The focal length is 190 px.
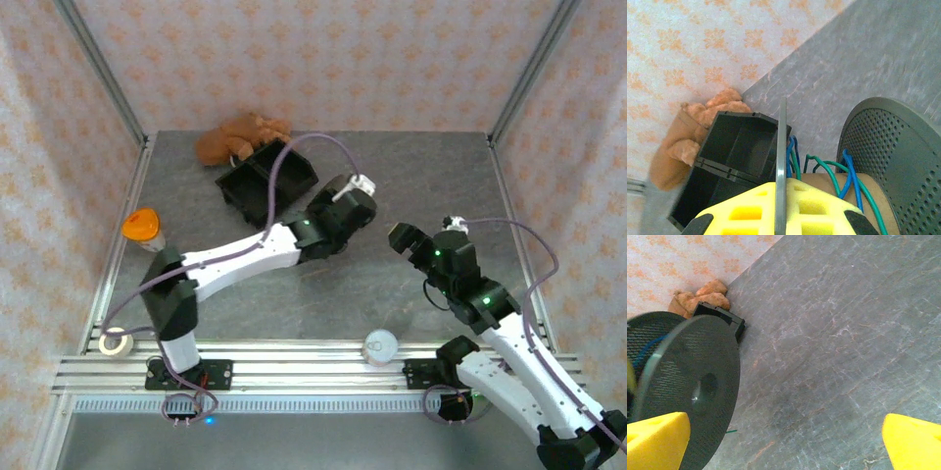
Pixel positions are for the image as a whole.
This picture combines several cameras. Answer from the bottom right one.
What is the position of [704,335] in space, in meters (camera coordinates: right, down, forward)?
(-0.092, -0.018, 0.215)

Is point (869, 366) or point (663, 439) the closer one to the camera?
point (663, 439)

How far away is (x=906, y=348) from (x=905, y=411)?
0.081 m

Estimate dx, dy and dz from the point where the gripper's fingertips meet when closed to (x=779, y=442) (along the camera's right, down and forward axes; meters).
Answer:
(-0.012, 0.122, 0.233)

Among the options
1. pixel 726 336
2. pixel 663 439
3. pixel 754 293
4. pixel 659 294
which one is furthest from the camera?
pixel 659 294

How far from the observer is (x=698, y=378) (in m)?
0.212

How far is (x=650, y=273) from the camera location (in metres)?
0.575

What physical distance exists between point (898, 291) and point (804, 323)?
16.6 centimetres

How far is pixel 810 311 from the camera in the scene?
1.246 feet

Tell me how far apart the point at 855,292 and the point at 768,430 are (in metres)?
0.290

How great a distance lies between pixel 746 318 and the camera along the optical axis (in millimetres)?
511

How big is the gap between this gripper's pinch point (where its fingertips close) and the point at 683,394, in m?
0.148

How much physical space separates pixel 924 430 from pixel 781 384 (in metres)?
0.302

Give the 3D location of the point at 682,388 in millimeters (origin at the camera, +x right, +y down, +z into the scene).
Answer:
(-106, 38, 194)

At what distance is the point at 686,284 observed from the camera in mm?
625

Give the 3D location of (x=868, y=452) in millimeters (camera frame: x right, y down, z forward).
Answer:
(106, 130, 241)

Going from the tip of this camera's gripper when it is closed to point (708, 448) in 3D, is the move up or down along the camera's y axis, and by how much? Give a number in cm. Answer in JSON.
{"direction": "down", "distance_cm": 8.2}

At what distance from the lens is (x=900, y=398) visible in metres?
0.239

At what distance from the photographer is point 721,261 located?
0.579 metres

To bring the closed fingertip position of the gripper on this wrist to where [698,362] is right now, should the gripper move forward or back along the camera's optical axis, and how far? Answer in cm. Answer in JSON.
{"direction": "forward", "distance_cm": 11.7}

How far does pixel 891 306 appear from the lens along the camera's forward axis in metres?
0.283

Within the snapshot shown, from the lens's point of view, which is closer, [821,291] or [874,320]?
[874,320]

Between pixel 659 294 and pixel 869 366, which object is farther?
pixel 659 294

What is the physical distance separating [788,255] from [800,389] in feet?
1.143

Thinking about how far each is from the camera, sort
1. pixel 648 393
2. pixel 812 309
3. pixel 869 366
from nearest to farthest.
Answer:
pixel 648 393, pixel 869 366, pixel 812 309

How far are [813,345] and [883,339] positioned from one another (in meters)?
0.118

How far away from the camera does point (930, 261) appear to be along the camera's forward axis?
0.886 ft
